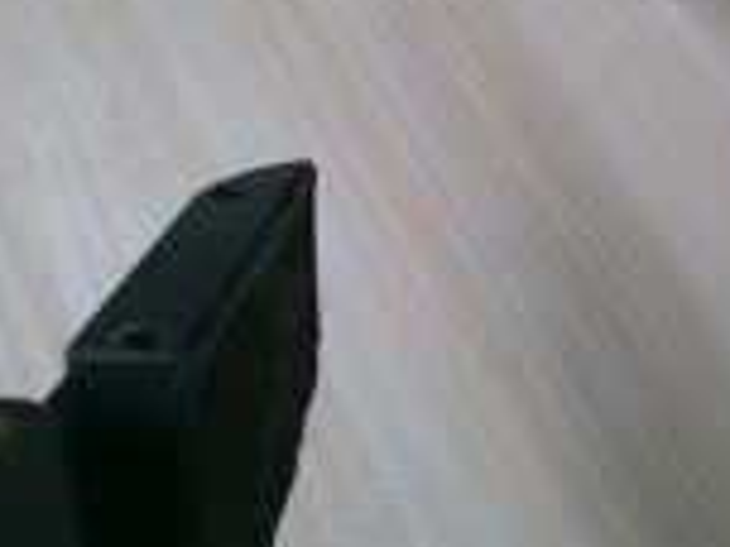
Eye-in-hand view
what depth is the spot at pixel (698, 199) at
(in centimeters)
16.5cm.
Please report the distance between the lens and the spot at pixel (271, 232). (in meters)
0.090m.
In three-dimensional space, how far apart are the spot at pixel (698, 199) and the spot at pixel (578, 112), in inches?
1.0in.
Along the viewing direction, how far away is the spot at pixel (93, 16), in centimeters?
20.2cm.
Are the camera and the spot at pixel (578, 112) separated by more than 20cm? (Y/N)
N.
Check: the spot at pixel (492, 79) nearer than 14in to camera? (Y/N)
Y.
